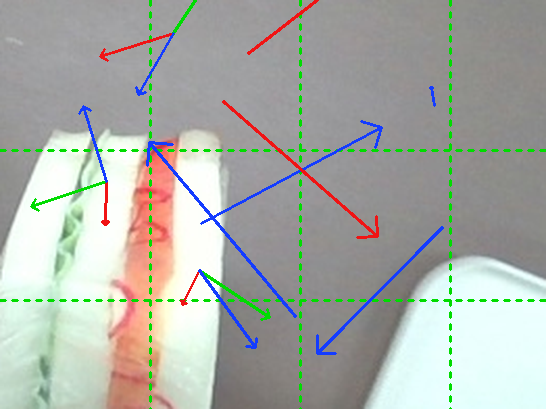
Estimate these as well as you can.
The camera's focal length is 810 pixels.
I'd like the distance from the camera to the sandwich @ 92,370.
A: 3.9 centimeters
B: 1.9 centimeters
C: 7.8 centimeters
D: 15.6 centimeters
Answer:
D
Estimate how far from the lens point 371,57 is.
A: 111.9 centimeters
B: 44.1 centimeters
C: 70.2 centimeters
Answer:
B
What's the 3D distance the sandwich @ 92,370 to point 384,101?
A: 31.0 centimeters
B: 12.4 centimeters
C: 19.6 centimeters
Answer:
A
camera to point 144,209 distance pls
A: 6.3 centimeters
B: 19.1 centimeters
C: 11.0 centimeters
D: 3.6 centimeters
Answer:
B
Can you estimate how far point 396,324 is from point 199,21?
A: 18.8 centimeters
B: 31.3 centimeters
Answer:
A
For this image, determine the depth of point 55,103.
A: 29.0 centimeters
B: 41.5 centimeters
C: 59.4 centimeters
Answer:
B
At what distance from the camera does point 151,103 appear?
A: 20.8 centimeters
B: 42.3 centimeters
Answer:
B
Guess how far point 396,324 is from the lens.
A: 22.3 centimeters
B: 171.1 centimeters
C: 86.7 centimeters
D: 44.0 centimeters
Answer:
D
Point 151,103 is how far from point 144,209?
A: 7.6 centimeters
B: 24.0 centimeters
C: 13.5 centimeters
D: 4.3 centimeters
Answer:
B
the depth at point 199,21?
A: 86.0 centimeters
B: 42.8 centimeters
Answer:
B
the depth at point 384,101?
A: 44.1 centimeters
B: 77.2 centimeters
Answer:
A
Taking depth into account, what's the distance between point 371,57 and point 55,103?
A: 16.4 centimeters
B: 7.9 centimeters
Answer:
A
